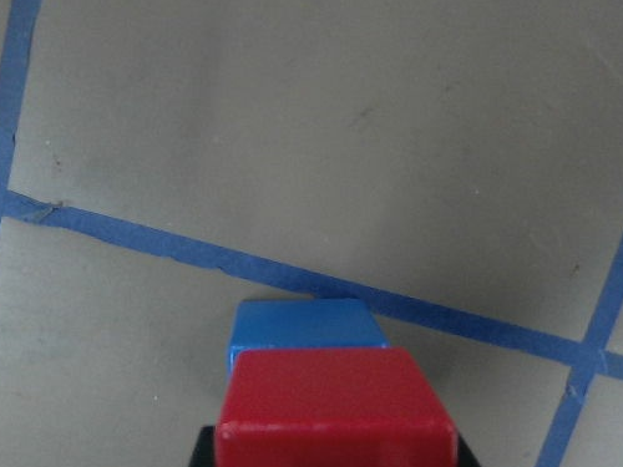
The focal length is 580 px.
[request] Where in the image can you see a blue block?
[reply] (307, 325)
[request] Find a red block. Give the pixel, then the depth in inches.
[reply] (338, 433), 5 in
